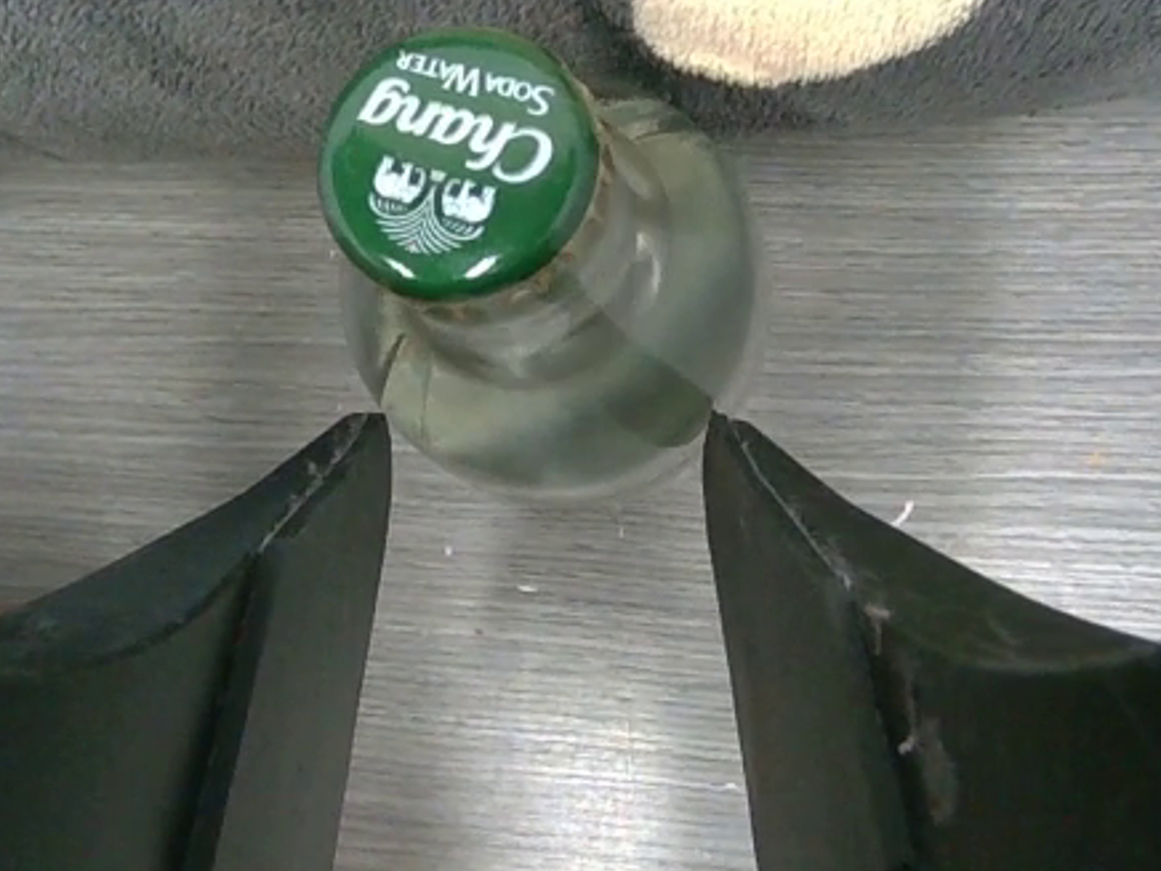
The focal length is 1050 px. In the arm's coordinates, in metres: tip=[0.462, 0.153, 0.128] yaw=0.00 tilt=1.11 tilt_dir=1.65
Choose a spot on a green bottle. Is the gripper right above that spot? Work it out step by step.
Green bottle: pixel (552, 278)
Spot straight below the gripper: (615, 491)
Offset right in the image: about 0.008 m, after correcting for the viewing angle (in raw pixels, the point is left of the landing spot)
Offset up in the image: about 0.010 m
Image right, in the arm's axes = (cos(yaw), sin(yaw)) = (cos(0.00), sin(0.00)) = (1.000, 0.000)
Image up, in the arm's axes = (-sin(yaw), cos(yaw)) = (0.000, 1.000)
Move = offset right * image right + offset up * image up = 0.008 * (1.000, 0.000) + 0.010 * (0.000, 1.000) = (0.008, 0.010) m
New position = tip + move = (0.462, 0.153) + (0.008, 0.010) = (0.470, 0.163) m
Length of the move = sqrt(0.008^2 + 0.010^2) = 0.013 m
Lined up (within 0.02 m)? 0.013 < 0.02, so yes
